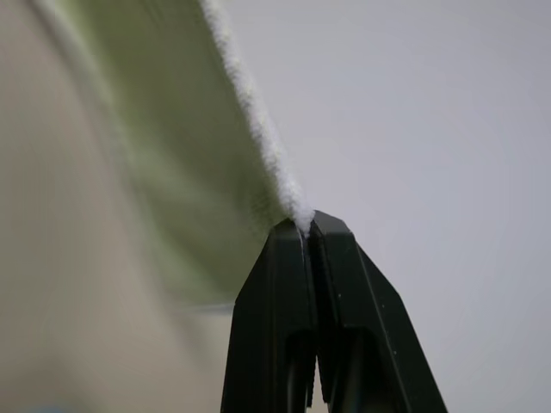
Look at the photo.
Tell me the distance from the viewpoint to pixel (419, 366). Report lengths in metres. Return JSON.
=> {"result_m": 0.059}
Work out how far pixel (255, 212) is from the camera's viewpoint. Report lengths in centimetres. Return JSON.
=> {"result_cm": 9.3}
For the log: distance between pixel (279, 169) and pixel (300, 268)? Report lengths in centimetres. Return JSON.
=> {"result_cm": 3.1}
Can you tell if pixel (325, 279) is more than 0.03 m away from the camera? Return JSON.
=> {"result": true}
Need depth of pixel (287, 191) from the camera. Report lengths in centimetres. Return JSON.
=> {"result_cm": 8.6}
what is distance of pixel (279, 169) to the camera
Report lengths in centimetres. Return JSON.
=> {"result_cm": 8.8}
